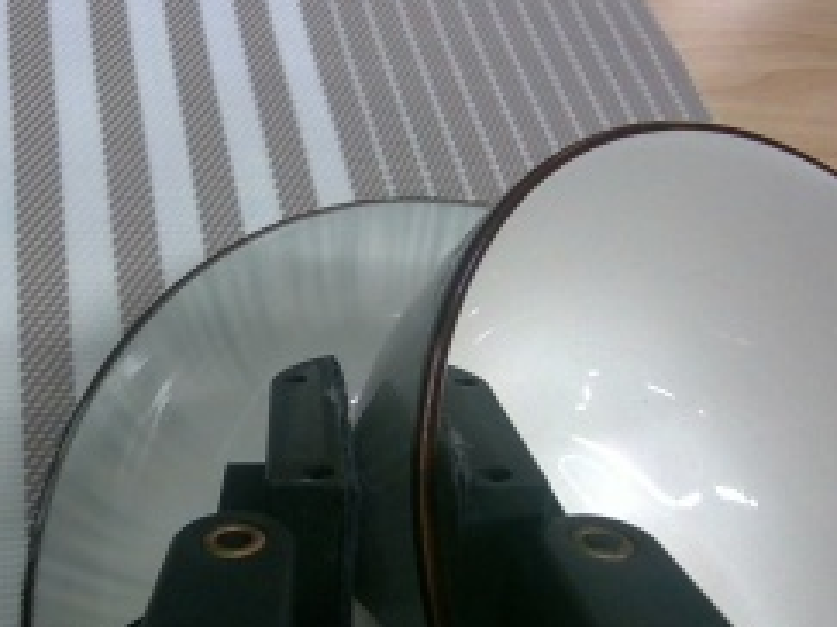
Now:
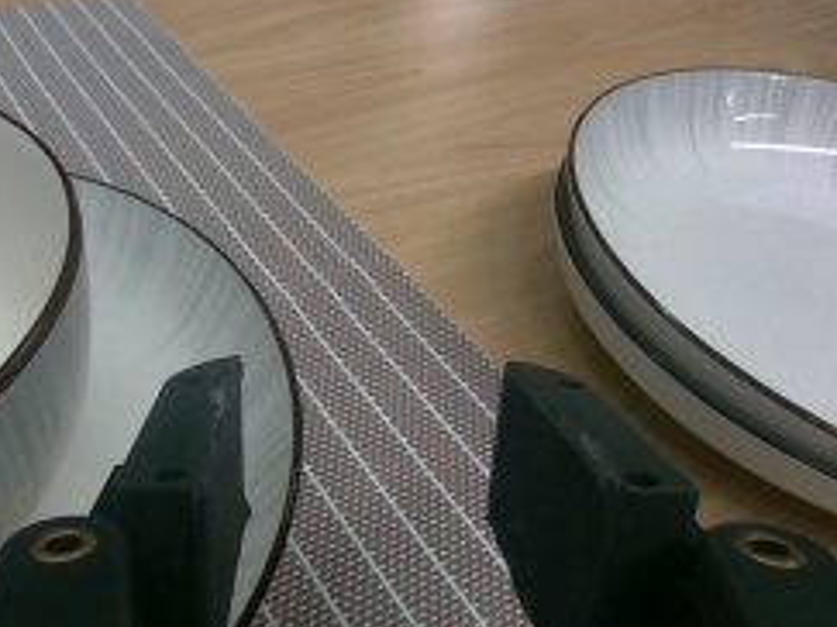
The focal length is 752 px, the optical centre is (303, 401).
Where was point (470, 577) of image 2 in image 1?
out of view
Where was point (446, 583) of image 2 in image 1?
out of view
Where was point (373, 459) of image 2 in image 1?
out of view
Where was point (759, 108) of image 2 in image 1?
out of view
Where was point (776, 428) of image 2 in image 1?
out of view
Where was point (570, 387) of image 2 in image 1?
on the gripper
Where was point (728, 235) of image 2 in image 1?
out of view
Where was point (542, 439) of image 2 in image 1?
on the gripper
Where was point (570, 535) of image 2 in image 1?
on the gripper
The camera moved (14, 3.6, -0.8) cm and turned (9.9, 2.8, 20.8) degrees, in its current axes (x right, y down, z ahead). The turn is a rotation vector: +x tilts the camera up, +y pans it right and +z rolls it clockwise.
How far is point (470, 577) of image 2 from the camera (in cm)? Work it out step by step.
Match in image 1: out of view, so can't triangulate
Depth by eye ≈ 16.3 cm
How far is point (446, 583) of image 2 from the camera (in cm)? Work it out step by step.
Match in image 1: out of view, so can't triangulate
Depth by eye ≈ 16.1 cm
